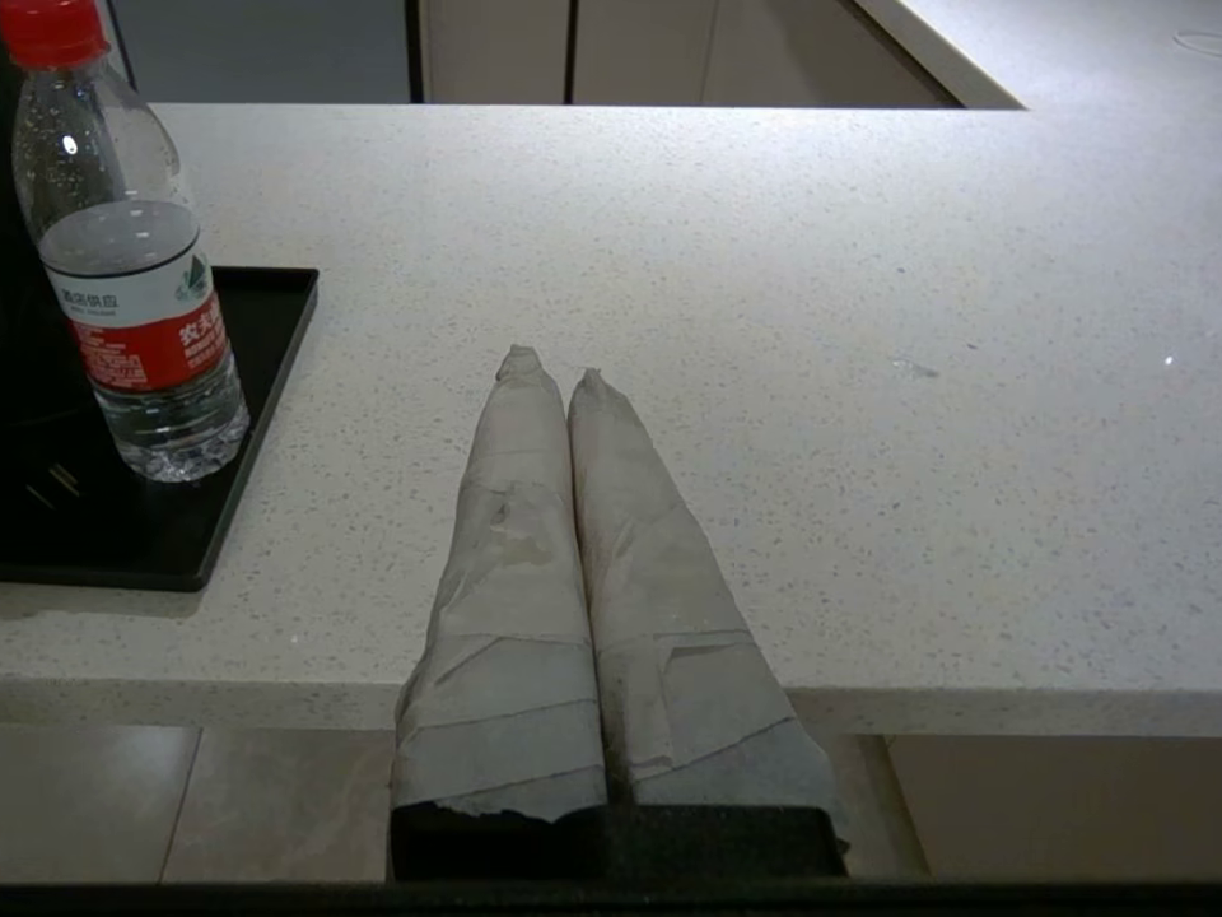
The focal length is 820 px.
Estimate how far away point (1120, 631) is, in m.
0.348
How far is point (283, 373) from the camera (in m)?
0.458
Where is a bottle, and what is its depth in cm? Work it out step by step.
Location: (113, 227)
Endpoints: (41, 257), (192, 210)
Apparent size = √((192 − 41)² + (257 − 210)²) = 158 px
Real size ≈ 6.1 cm
Distance from the camera = focal length × real size ÷ apparent size = 820 × 6.1 ÷ 158 = 31.7 cm
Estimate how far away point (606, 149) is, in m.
0.689
